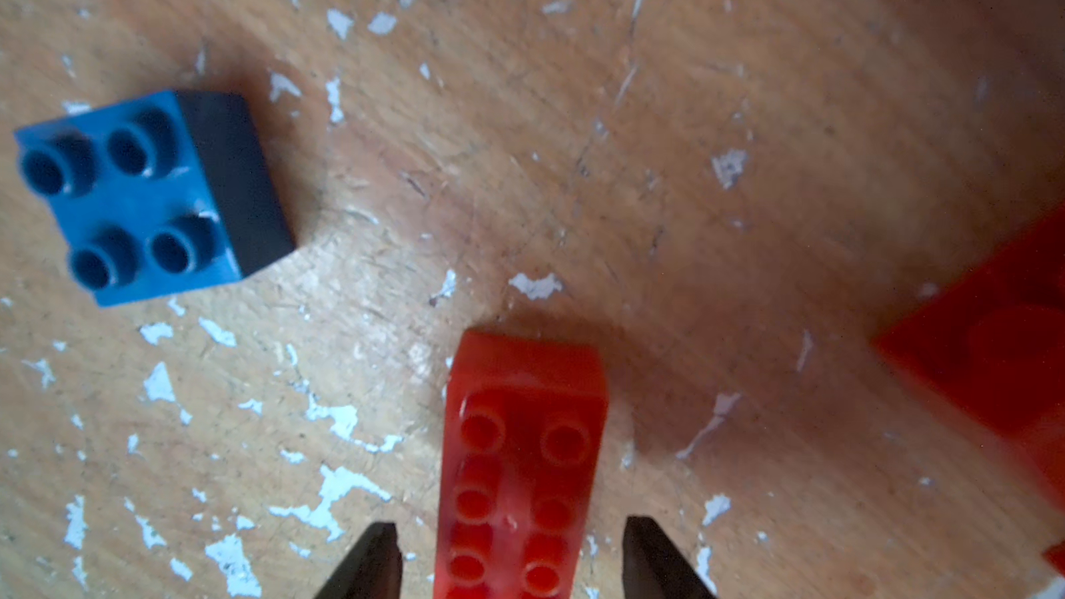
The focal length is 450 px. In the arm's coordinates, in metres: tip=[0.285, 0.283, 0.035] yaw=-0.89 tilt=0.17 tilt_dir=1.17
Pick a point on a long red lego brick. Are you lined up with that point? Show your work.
Long red lego brick: pixel (523, 488)
Spot straight below the gripper: (514, 545)
Gap right in the picture ~ 0.001 m
Gap up in the picture ~ 0.016 m
Picture right, in the arm's axes = (cos(yaw), sin(yaw)) = (cos(-0.89), sin(-0.89)) = (0.629, -0.777)
Picture up, in the arm's axes = (-sin(yaw), cos(yaw)) = (0.777, 0.629)
Move = gap right * picture right + gap up * picture up = 0.001 * (0.629, -0.777) + 0.016 * (0.777, 0.629) = (0.013, 0.009) m
Target = tip + move = (0.285, 0.283) + (0.013, 0.009) = (0.298, 0.292) m
Distance to move = sqrt(0.013**2 + 0.009**2) = 0.016 m
Lined up (within 0.02 m)? 0.016 < 0.02, so yes
